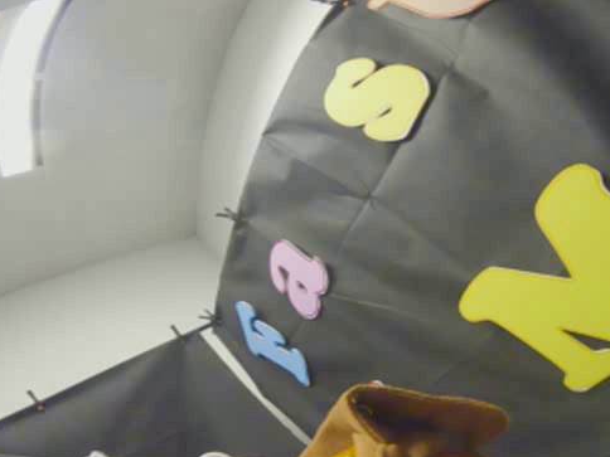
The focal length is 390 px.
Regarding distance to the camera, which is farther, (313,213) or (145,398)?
(145,398)

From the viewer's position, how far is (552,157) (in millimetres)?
404

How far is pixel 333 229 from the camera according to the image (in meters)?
0.76

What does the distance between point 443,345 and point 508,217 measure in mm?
307

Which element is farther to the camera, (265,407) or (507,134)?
(265,407)

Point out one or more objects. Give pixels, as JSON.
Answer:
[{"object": "garment", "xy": [401, 442]}]

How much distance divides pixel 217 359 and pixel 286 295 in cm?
55.9

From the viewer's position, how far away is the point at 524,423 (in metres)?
0.52

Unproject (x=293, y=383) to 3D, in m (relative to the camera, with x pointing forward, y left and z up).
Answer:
(1.060, 0.049, -0.517)

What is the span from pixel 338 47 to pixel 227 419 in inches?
47.20

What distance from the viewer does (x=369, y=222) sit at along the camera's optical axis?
683 mm

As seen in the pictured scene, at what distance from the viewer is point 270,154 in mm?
857

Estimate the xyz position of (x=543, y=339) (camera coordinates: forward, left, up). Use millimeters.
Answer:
(478, -364, -179)

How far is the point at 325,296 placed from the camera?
0.83 m

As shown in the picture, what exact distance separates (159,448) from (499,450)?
3.521 feet

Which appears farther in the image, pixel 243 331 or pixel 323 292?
pixel 243 331

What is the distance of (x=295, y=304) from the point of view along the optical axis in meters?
0.92

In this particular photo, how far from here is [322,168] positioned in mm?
743
